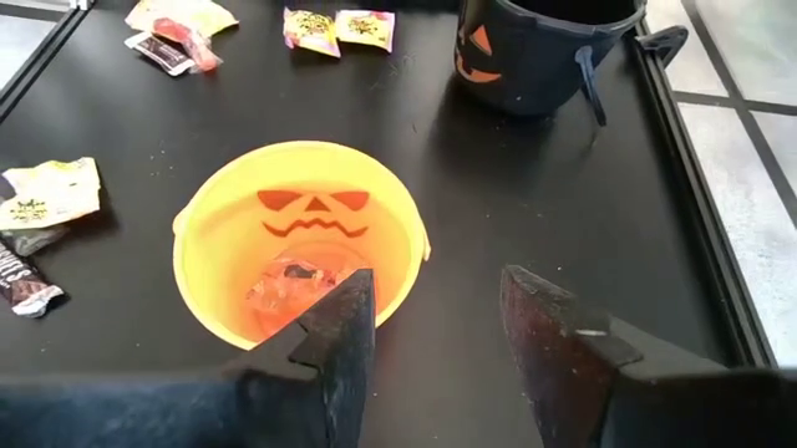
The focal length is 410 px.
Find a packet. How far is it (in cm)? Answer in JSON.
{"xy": [308, 29], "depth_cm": 48.7}
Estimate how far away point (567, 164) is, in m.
0.444
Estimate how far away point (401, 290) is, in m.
0.230
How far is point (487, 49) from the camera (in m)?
0.395
